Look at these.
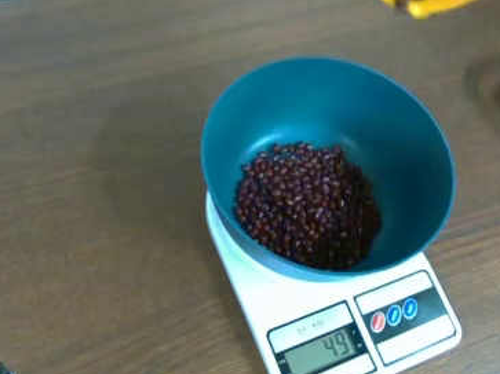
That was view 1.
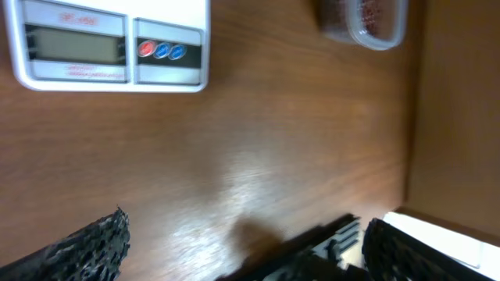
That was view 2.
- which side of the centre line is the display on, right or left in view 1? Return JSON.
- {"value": "right"}
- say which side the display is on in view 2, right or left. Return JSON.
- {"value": "left"}
